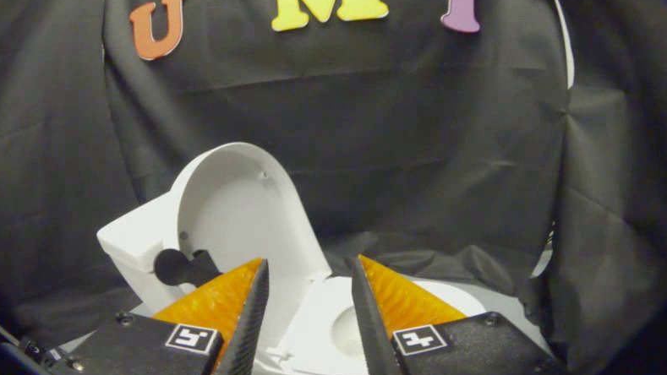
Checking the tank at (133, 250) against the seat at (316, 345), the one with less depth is the tank.
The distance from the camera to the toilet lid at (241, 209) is 18.3 inches.
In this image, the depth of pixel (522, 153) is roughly 32.8 inches.
